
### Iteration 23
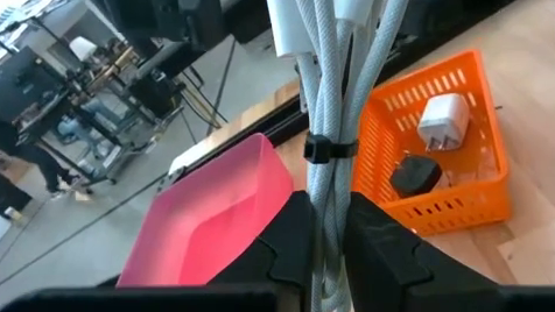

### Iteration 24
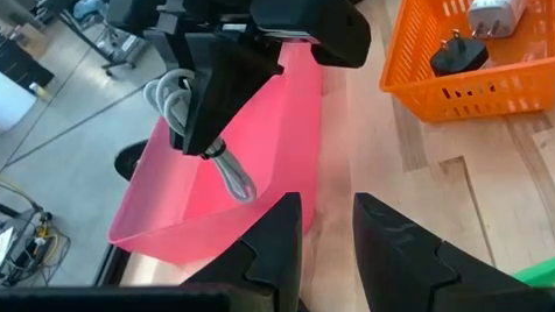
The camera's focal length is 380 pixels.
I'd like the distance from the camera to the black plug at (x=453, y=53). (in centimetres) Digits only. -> 26.4
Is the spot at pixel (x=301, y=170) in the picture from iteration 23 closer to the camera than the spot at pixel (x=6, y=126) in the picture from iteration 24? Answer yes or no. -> Yes
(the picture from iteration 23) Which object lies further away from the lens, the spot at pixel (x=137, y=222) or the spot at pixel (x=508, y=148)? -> spot at pixel (x=137, y=222)
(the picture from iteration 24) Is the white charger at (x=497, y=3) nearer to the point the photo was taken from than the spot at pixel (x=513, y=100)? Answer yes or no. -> No
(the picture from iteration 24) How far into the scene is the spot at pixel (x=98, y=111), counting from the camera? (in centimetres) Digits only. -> 367.6
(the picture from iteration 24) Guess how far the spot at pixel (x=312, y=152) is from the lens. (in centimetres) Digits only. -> 33.5
